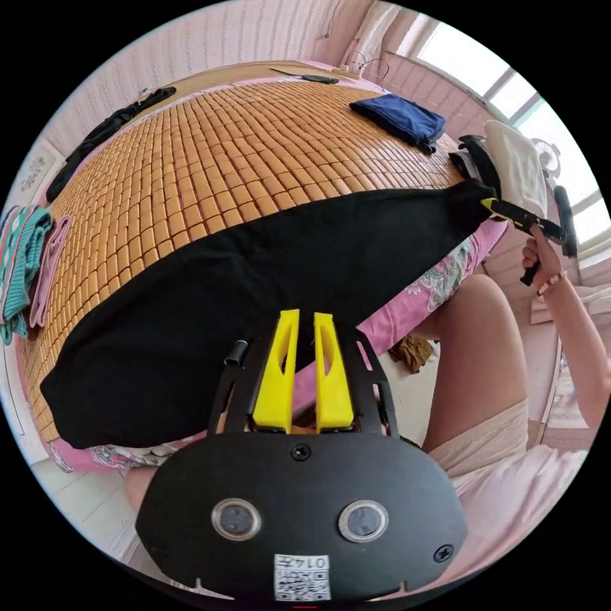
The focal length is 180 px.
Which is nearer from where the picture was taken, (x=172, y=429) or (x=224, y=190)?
(x=172, y=429)

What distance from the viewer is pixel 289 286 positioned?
0.211 metres

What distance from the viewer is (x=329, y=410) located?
6.4 cm

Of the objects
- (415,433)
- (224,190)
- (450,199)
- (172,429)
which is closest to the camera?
(172,429)

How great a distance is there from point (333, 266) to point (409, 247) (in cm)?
14.2

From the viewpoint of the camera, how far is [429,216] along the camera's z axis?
0.277m

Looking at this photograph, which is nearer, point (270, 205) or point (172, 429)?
point (172, 429)

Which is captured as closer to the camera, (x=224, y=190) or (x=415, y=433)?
(x=224, y=190)

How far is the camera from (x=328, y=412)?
2.48 inches

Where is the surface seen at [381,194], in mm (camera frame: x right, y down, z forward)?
(125, -197, 251)

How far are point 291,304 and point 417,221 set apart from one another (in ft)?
0.897

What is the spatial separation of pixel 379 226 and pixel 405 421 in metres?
1.027

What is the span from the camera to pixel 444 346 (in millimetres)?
322

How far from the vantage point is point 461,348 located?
266mm

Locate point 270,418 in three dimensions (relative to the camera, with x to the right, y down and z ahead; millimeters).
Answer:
(-14, 41, 60)

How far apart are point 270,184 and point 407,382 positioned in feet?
3.362

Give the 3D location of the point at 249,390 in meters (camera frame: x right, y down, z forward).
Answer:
(-0.025, 0.034, 0.069)

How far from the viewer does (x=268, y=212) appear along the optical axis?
9.09 inches

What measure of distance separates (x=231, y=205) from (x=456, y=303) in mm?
471

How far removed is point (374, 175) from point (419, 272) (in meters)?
0.212

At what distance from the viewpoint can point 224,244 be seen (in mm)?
199

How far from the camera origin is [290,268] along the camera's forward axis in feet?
0.705

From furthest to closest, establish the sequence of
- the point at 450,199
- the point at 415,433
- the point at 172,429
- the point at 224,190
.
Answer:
the point at 415,433, the point at 450,199, the point at 224,190, the point at 172,429
